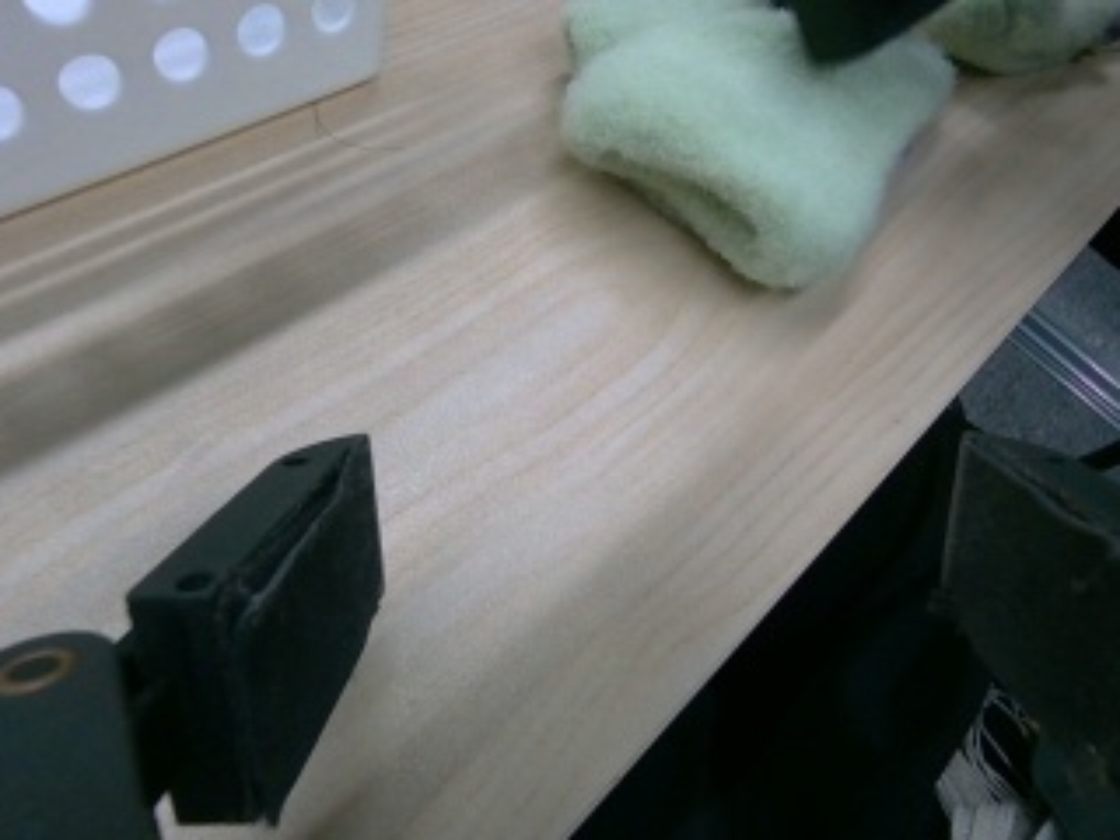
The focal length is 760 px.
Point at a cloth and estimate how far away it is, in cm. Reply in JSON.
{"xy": [757, 141], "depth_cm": 15.4}
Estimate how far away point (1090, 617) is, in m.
0.075
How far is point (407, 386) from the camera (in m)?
0.134
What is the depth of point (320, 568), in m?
0.074
